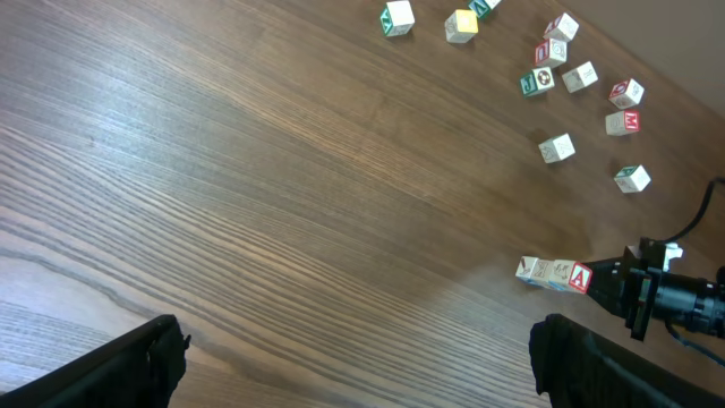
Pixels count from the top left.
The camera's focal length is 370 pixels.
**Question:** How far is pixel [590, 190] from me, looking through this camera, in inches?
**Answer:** 21.9 in

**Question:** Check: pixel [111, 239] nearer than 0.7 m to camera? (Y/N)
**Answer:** Y

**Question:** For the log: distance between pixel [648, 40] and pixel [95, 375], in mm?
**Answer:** 773 mm

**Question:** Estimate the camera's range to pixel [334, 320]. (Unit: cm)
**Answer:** 43.1 cm

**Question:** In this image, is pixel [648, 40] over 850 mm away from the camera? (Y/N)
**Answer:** N

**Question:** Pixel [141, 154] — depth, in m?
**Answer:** 0.386 m

